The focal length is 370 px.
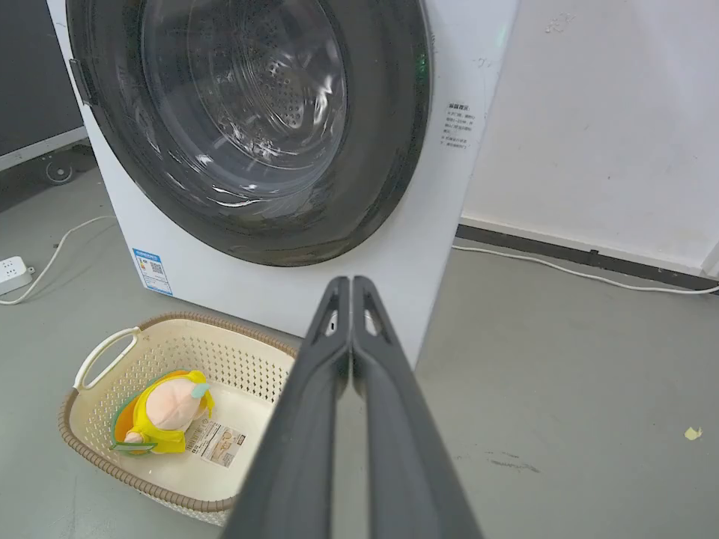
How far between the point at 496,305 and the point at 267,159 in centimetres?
63.1

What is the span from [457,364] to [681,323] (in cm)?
58.2

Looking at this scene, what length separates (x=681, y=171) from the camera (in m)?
0.832

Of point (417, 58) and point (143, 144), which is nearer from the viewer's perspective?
point (417, 58)

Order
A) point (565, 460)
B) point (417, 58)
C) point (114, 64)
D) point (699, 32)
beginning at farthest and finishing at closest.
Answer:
point (699, 32) → point (565, 460) → point (114, 64) → point (417, 58)

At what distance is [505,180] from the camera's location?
3.164 feet

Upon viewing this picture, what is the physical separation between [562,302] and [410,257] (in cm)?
57.9

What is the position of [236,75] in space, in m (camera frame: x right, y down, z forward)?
(-0.166, -0.261, 0.480)

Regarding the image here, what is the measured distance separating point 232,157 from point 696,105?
92.5 centimetres

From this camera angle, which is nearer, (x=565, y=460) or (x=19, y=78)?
(x=565, y=460)

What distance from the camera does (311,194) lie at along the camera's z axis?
0.479 m

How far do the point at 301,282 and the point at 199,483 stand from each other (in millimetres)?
335

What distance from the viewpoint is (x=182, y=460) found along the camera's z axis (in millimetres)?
538

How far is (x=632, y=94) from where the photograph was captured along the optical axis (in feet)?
2.549

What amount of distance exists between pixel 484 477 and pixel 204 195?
60.9cm

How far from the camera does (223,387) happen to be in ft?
2.066

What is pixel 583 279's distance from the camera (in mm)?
987

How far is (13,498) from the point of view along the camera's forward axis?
1.569 ft

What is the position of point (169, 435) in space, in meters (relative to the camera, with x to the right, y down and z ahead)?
(-0.253, 0.221, 0.474)

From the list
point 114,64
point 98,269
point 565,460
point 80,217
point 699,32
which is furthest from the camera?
point 80,217

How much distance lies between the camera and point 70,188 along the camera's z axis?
1.182 metres

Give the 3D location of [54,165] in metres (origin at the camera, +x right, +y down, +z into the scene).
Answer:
(-1.020, -0.347, 1.150)
